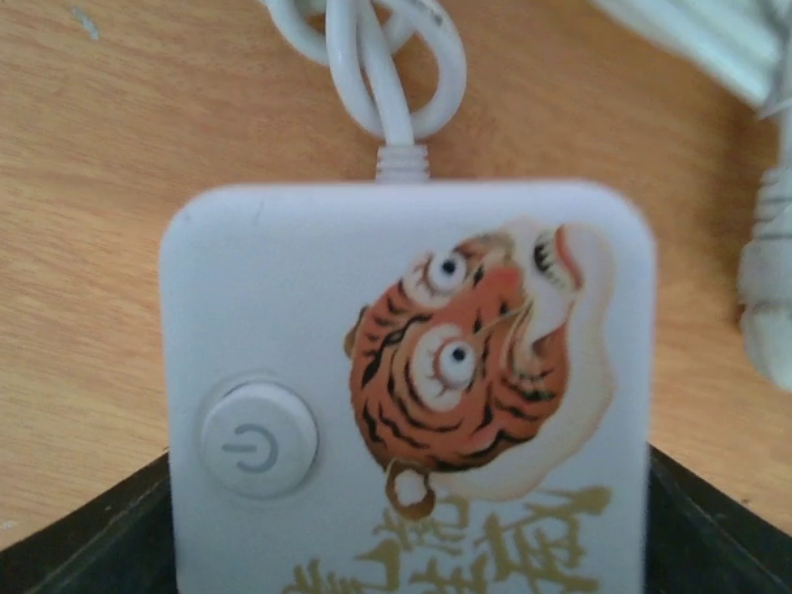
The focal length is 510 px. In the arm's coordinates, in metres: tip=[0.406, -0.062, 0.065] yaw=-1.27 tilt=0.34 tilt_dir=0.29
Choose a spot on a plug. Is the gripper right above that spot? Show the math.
Plug: at (790, 321)
Where the gripper would land: (416, 457)
Offset right in the image ≈ 0.084 m
Offset up in the image ≈ 0.021 m
Image right, in the arm's axes = (cos(yaw), sin(yaw)) = (cos(-1.27), sin(-1.27)) = (0.296, -0.955)
Image up, in the arm's axes = (-sin(yaw), cos(yaw)) = (0.955, 0.296)
Move = offset right × image right + offset up × image up = 0.084 × (0.296, -0.955) + 0.021 × (0.955, 0.296) = (0.045, -0.074) m
Target = tip + move = (0.406, -0.062) + (0.045, -0.074) = (0.451, -0.136) m
Length of the move = √(0.045² + (-0.074)²) = 0.087 m
Lined up (within 0.02 m)? 0.087 ≥ 0.02, so no
